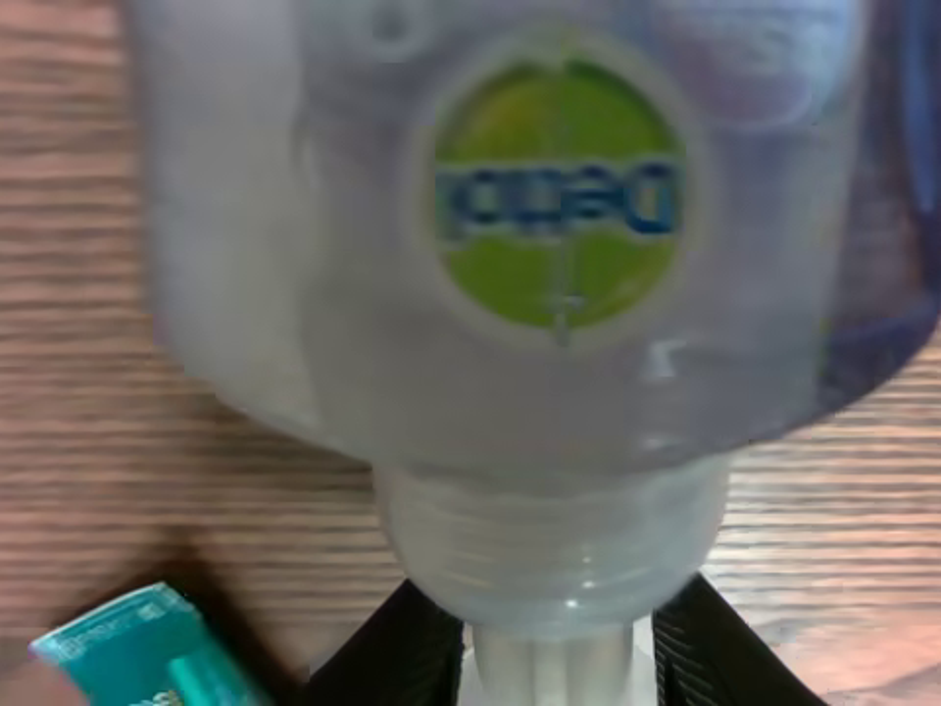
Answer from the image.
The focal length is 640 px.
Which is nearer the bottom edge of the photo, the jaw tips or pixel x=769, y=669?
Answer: pixel x=769, y=669
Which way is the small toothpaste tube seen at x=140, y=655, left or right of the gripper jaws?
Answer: left
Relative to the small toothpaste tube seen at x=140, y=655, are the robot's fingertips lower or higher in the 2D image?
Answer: higher
